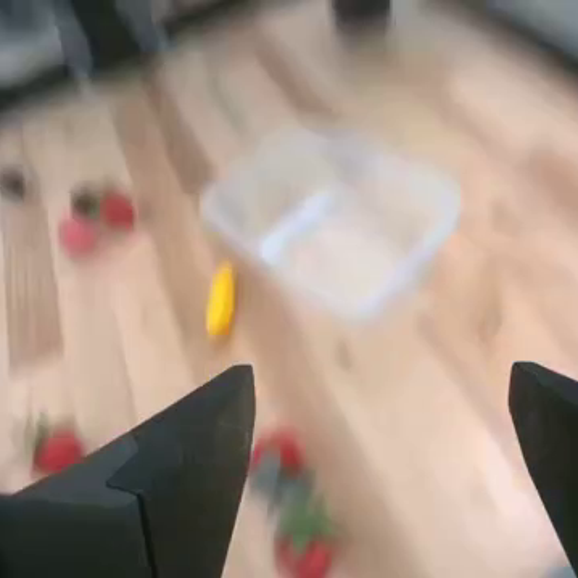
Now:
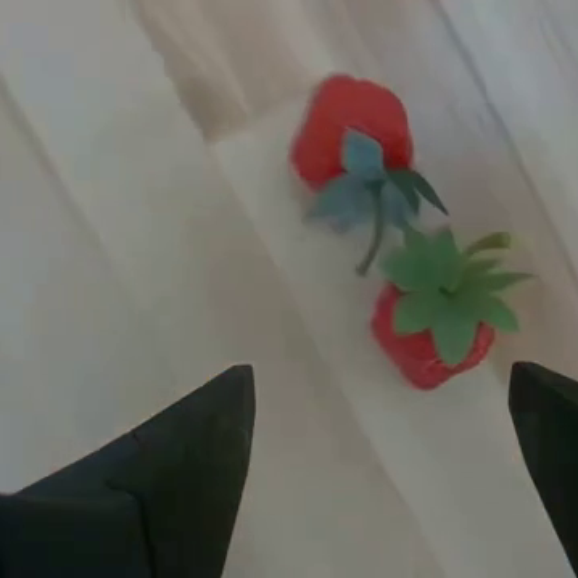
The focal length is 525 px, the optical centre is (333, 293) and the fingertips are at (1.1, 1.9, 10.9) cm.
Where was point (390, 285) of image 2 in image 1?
[286, 535]
